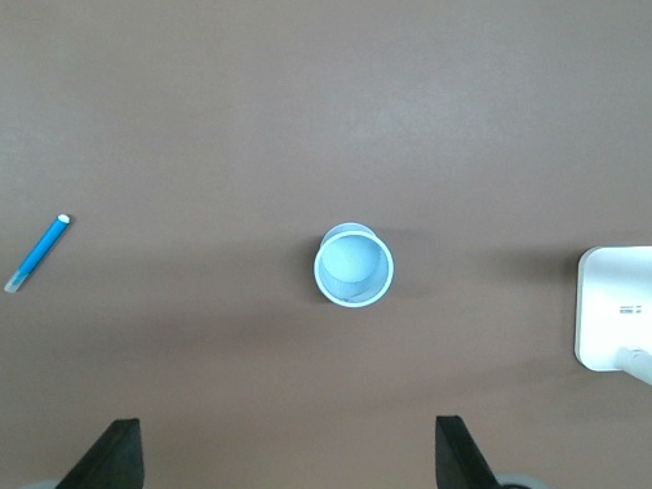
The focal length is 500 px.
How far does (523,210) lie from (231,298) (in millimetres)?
407

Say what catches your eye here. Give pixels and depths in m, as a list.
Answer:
- blue marker [39, 253]: 0.661 m
- pale blue cup [320, 270]: 0.614 m

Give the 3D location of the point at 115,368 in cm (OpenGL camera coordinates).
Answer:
(-29.5, -17.4, -69.5)

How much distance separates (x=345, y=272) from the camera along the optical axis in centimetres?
66.7

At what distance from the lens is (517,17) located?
0.627 metres

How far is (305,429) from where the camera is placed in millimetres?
705

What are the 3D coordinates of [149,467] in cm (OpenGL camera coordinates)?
(-25.5, -32.3, -71.5)

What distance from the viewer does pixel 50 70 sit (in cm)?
64.0

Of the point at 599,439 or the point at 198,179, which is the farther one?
the point at 599,439

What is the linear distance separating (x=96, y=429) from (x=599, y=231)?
0.749m

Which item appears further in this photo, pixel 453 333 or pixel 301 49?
pixel 453 333

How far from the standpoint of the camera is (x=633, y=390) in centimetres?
69.4

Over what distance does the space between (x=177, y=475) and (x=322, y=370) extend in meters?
0.263

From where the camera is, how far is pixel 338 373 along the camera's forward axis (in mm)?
693

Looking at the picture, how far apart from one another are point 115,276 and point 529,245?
0.561 m

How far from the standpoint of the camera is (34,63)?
639 mm

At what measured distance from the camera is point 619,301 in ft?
2.170
